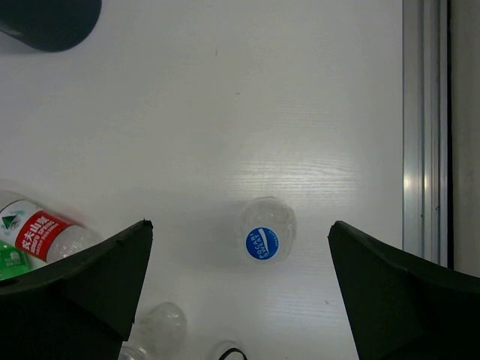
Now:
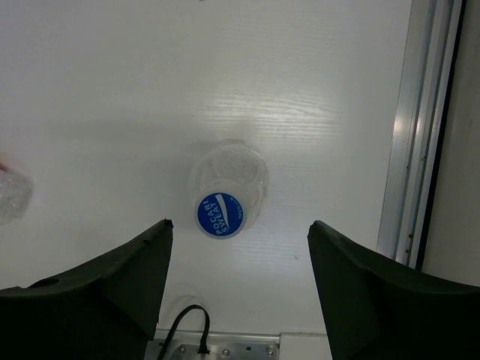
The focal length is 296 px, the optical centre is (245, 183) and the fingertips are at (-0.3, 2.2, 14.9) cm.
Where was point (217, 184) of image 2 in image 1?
[258, 223]
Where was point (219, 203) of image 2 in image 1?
[261, 235]
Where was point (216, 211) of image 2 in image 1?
[259, 241]
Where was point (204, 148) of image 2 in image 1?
[243, 204]
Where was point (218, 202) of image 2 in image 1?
[260, 234]
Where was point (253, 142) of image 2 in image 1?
[282, 199]
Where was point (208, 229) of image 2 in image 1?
[253, 255]
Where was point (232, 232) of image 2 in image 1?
[271, 257]
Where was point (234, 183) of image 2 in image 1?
[271, 222]
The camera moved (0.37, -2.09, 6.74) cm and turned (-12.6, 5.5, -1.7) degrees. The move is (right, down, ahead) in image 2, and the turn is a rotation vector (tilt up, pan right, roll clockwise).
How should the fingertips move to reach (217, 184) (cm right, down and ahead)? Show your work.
In image 1: (258, 223)
Lens distortion: small
With the camera's turn undone = (258, 223) rotated by (12.6, -5.5, 1.7) degrees = (229, 158)
Shift in y = 158 - 184 = -26 px
Pixels from centre = 158 - 183 = -25 px
Depth = (focal length × move down - pixels from centre × move ahead) / shift = (296 × (-2.09) - (-25) × 6.74) / (-26) = (-618.64 - (-168.5)) / (-26) = -450.14 / (-26) = 17.3 cm
Right of the camera = (x - centre x) × depth / focal length = (217 - 245) × 17.3 / 296 = -1.6 cm
Down from the camera = (y - centre y) × depth / focal length = (184 - 183) × 17.3 / 296 = 0.1 cm
From the fingertips = (right, down, depth) - fingertips = (-1.6, 0.1, 17.3) - (-0.3, 2.2, 14.9) = (-1.3, -2.1, 2.4) cm
Is that point where the fingertips would close? no
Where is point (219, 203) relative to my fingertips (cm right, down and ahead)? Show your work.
In image 1: (261, 235)
Lens distortion: small
With the camera's turn undone = (261, 235) rotated by (12.6, -5.5, 1.7) degrees = (232, 169)
Shift in y = 169 - 203 = -34 px
Pixels from centre = 169 - 183 = -14 px
Depth = (focal length × move down - pixels from centre × move ahead) / shift = (296 × (-2.09) - (-14) × 6.74) / (-34) = (-618.64 - (-94.36)) / (-34) = -524.28 / (-34) = 15.4 cm
Right of the camera = (x - centre x) × depth / focal length = (219 - 245) × 15.4 / 296 = -1.4 cm
Down from the camera = (y - centre y) × depth / focal length = (203 - 183) × 15.4 / 296 = 1.0 cm
From the fingertips = (right, down, depth) - fingertips = (-1.4, 1.0, 15.4) - (-0.3, 2.2, 14.9) = (-1.1, -1.2, 0.5) cm
Is that point where the fingertips would close? maybe
